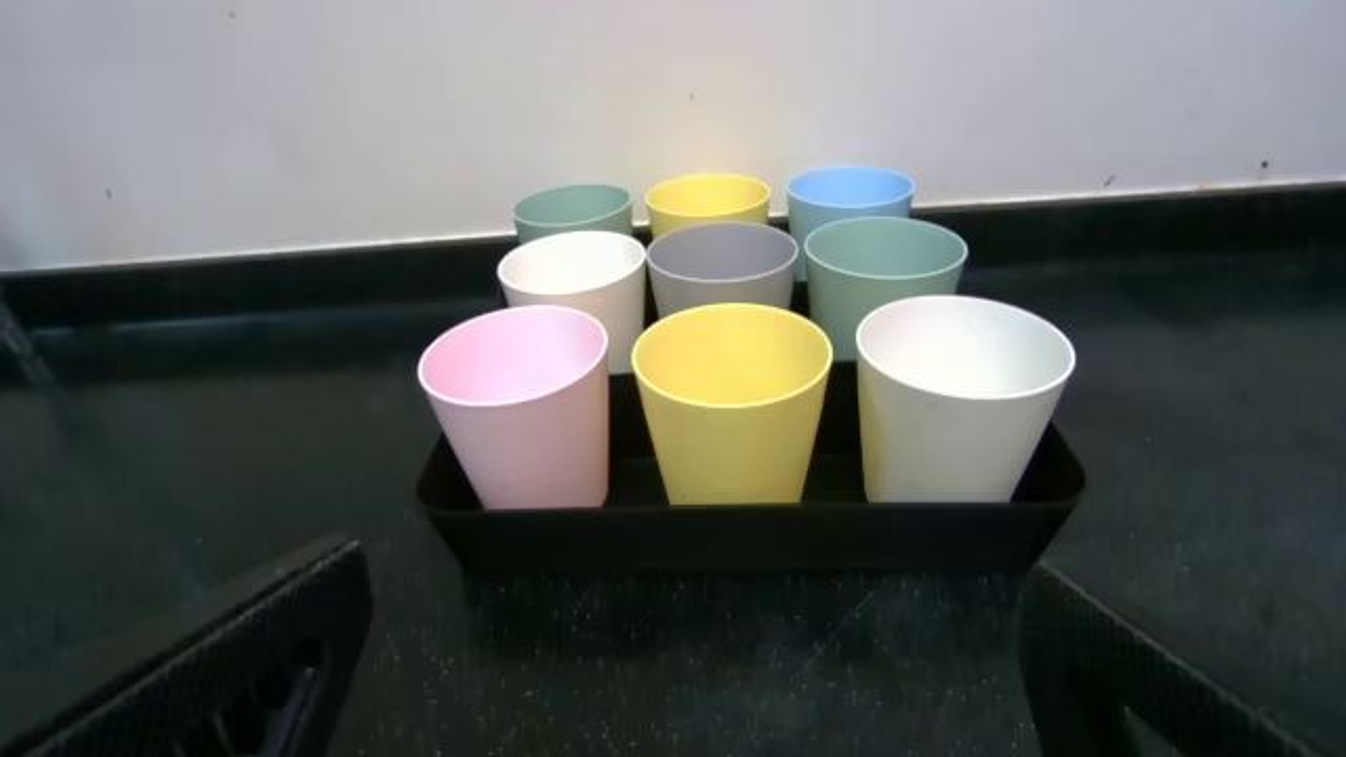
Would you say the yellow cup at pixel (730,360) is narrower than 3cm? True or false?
False

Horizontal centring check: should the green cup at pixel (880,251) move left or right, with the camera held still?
Left

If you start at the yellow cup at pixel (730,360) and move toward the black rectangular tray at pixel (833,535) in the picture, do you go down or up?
Down

